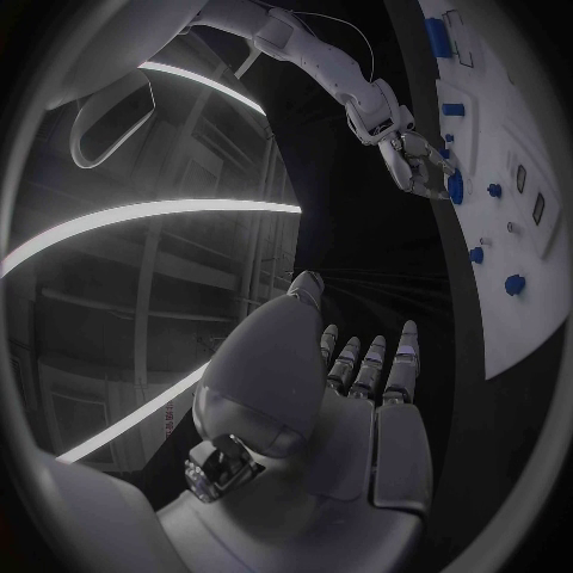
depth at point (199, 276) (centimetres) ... 196.1
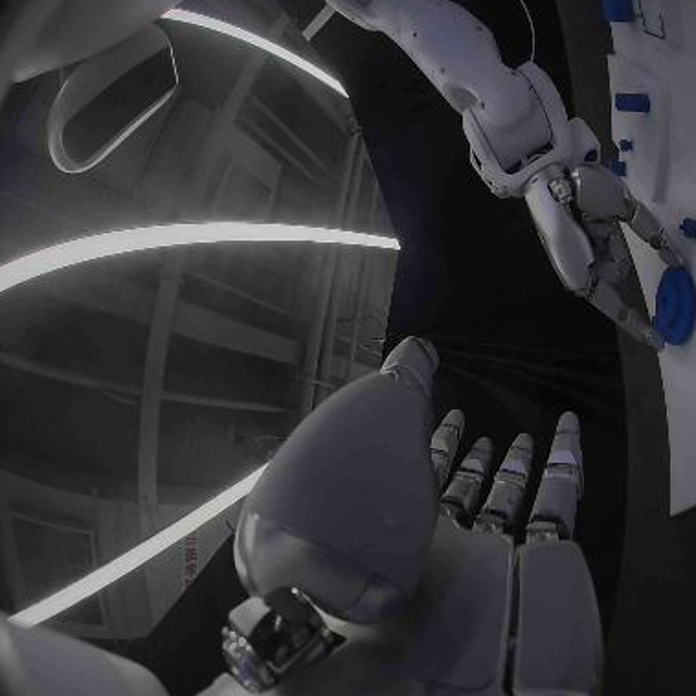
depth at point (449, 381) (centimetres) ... 109.8
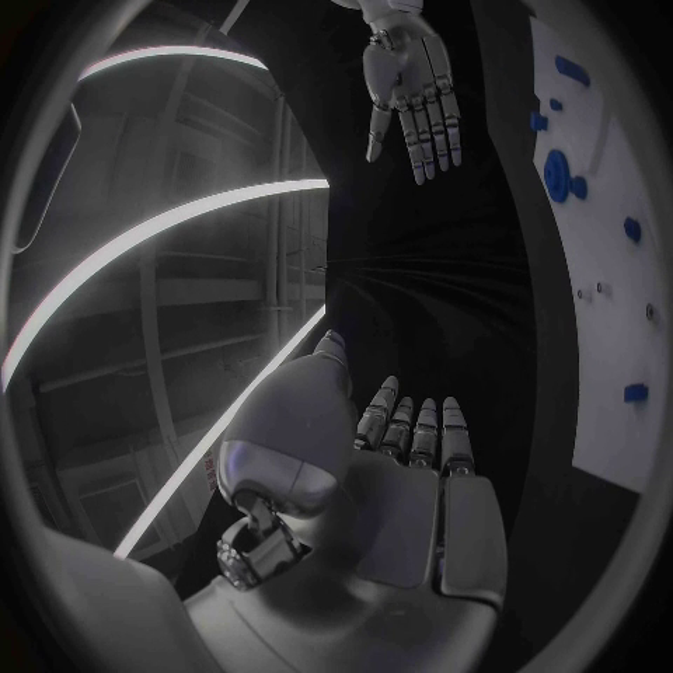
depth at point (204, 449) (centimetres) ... 128.6
